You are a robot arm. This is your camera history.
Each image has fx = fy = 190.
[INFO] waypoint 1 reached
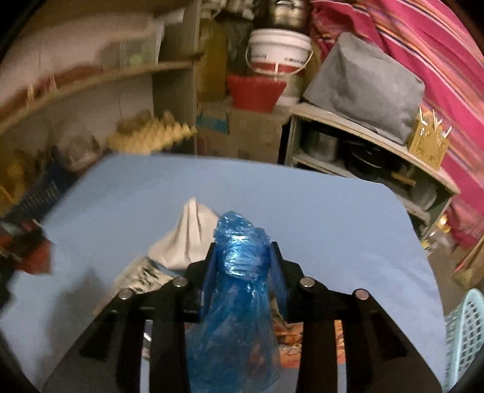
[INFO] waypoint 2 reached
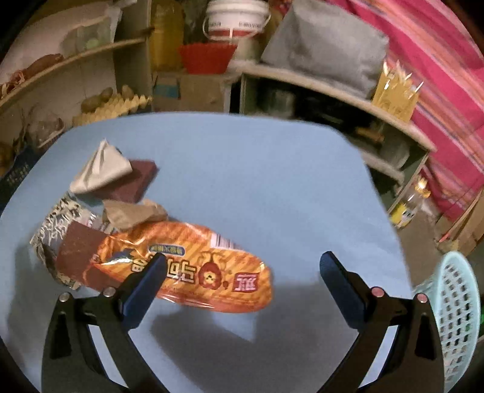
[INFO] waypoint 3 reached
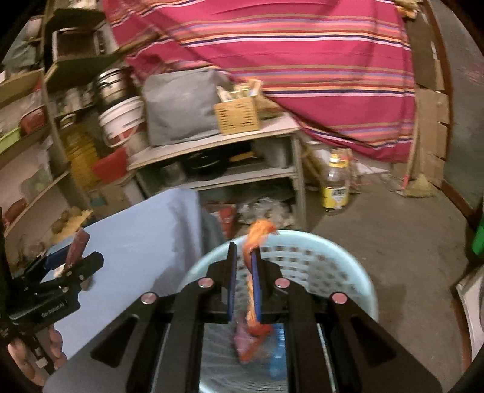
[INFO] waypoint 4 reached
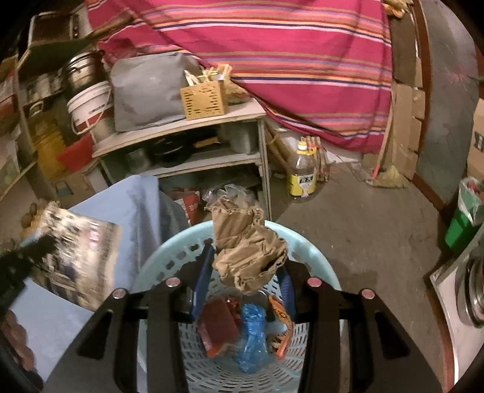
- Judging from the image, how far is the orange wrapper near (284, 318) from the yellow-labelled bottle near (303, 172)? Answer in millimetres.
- 757 millimeters.
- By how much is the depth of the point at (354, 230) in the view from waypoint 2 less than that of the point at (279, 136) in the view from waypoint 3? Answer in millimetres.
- 506 millimeters.
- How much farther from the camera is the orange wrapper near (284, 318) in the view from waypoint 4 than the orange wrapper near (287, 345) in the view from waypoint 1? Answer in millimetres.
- 194 millimeters.
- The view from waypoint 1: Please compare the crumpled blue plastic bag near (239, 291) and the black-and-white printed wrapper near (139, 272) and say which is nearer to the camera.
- The crumpled blue plastic bag.
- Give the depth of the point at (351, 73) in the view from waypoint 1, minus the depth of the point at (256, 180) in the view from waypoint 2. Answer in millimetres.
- 259 millimeters.
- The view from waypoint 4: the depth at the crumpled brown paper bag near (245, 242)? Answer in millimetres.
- 101 millimeters.
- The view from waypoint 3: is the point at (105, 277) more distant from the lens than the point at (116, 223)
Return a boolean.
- False
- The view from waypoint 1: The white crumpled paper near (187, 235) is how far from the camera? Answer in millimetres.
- 185 millimeters.
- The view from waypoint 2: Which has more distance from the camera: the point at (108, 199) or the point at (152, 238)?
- The point at (108, 199).
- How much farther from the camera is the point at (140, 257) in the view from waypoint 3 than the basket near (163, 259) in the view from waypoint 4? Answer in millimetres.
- 90 millimeters.
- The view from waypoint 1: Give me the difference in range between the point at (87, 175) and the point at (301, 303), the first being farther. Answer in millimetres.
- 255 millimeters.
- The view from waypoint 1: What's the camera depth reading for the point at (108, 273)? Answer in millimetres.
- 169 millimeters.
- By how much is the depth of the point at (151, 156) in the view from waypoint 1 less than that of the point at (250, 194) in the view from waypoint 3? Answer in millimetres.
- 623 millimeters.
